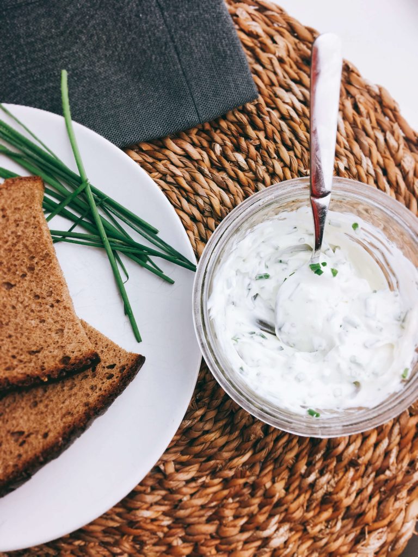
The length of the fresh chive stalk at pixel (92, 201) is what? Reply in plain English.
About 13.0cm, I think.
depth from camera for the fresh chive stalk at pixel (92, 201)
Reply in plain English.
The depth is 36.7cm.
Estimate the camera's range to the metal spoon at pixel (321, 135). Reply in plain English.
It's about 31.6cm away.
